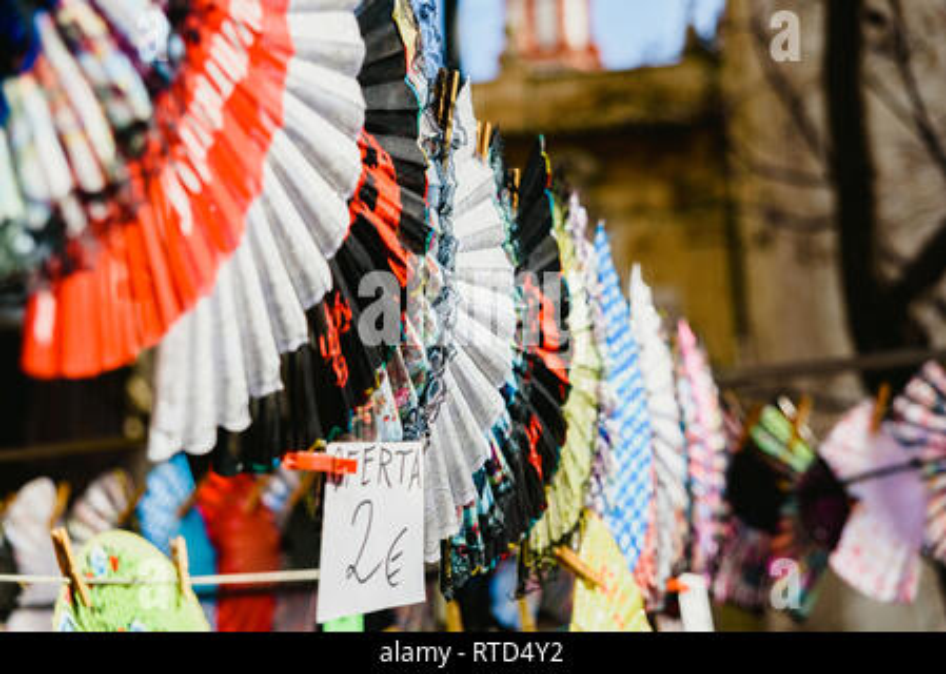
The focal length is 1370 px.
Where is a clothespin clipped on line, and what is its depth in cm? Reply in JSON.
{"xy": [70, 565], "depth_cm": 113.7}
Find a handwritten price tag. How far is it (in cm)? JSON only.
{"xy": [373, 531], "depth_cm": 106.7}
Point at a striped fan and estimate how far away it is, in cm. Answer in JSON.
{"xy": [540, 327], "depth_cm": 134.8}
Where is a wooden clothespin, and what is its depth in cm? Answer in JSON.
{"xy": [447, 102], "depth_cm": 115.2}
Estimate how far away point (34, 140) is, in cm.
81.3
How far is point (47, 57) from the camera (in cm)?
80.9
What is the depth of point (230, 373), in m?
0.896
